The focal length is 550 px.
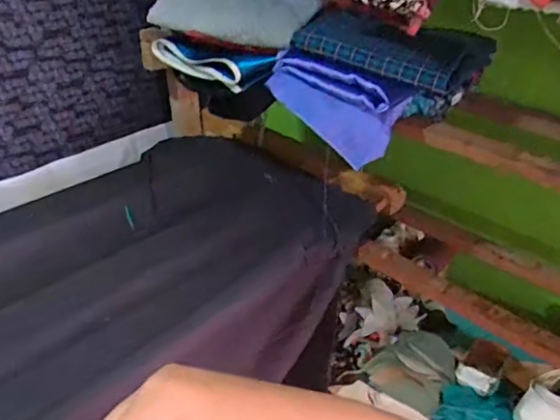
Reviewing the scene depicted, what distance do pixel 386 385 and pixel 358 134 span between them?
46.8cm

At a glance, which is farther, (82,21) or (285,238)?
(82,21)

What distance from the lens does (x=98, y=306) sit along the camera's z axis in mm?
760

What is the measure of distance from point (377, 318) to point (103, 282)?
0.528 metres

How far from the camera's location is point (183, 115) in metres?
1.313

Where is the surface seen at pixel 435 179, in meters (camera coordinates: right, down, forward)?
(0.414, -0.082, 1.474)

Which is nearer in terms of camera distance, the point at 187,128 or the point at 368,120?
the point at 368,120

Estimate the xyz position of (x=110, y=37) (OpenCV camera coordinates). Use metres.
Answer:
(-0.370, -0.376, 1.183)

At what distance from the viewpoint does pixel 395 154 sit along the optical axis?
63.58 inches

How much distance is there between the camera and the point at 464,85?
0.832 m

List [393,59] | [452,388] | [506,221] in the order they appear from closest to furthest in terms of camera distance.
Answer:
[393,59] < [452,388] < [506,221]

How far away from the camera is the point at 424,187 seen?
153.7cm

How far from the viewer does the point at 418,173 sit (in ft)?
5.027

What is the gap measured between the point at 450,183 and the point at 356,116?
2.531 ft

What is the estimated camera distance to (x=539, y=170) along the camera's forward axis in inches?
25.54

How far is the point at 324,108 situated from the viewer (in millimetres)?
747

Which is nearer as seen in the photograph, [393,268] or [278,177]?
[393,268]

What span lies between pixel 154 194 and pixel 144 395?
0.830 m

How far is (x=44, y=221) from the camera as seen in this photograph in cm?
98.4

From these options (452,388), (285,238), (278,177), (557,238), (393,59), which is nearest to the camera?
(393,59)

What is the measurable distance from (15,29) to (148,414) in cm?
102.5

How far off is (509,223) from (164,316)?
895 millimetres

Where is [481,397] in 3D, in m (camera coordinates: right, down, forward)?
(0.333, 0.311, 0.915)
